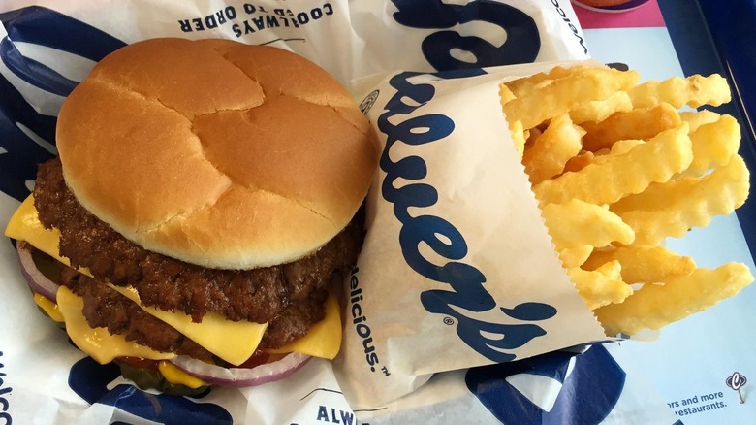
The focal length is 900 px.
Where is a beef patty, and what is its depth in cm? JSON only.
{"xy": [188, 280], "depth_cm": 30.0}
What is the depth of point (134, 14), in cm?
35.1
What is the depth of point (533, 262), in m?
0.271
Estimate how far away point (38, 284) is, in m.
0.331
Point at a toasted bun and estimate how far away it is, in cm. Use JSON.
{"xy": [217, 149], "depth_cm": 30.0}
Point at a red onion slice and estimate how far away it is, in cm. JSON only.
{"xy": [241, 373], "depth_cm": 33.2}
